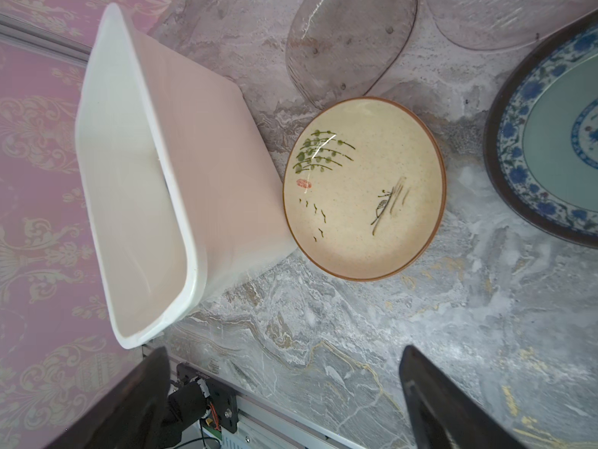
[request] Give the distance from the end effector fingertips to the yellow plate at [365, 171]. No need to be exact. Don't use digits.
[reply] Twenty-three centimetres.
[request] Give the distance from the end effector fingertips to the blue-patterned plate at [566, 123]. No need to be exact. Don't use digits.
[reply] Twenty-six centimetres.
